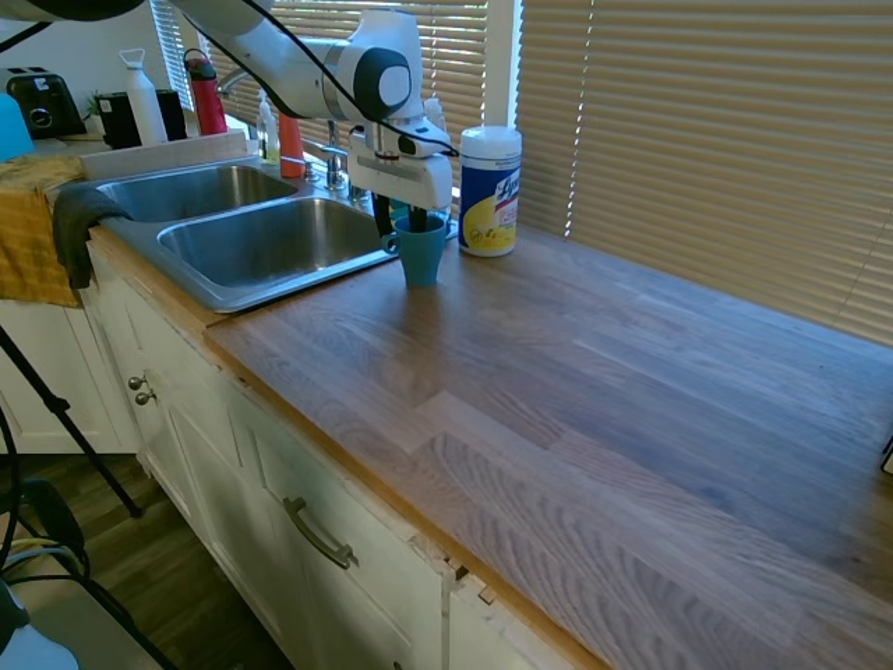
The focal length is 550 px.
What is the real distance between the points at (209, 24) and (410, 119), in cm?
31.0
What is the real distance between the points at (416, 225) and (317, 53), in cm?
27.1
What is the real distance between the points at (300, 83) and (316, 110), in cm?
3.6
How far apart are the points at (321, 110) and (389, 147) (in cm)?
11.0
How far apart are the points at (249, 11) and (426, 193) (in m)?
0.35
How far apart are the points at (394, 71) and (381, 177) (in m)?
0.19
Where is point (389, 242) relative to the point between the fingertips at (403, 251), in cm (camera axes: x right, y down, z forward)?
-2.5, -1.9, 1.5
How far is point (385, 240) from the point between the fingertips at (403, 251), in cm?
3.7
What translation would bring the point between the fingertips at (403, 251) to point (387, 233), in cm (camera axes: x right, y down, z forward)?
-2.8, -3.1, 0.3
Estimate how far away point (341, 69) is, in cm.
64.4
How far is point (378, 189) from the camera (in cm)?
85.4
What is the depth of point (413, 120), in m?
0.76
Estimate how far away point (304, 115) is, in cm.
71.8
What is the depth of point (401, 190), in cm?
82.0
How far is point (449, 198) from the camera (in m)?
0.79
